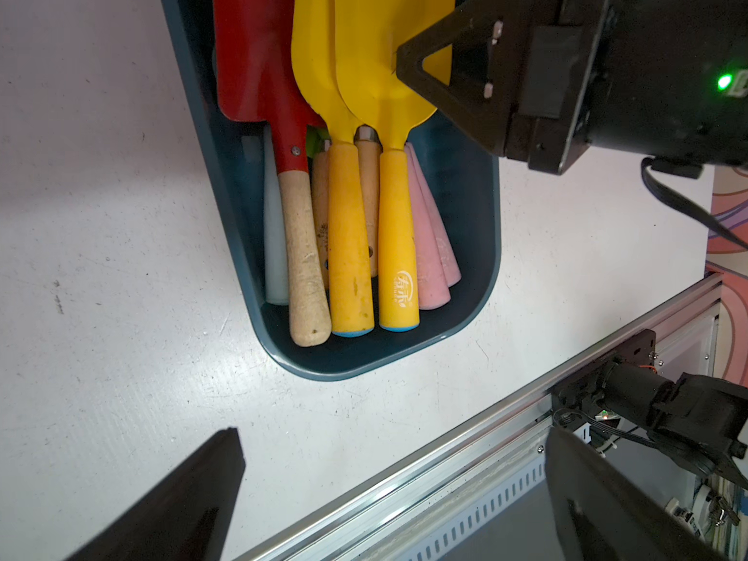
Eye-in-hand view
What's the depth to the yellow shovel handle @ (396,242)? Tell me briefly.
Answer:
The yellow shovel handle @ (396,242) lies at roughly 191 mm from the camera.
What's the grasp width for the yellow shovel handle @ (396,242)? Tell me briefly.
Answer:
The true width of the yellow shovel handle @ (396,242) is 21 mm.
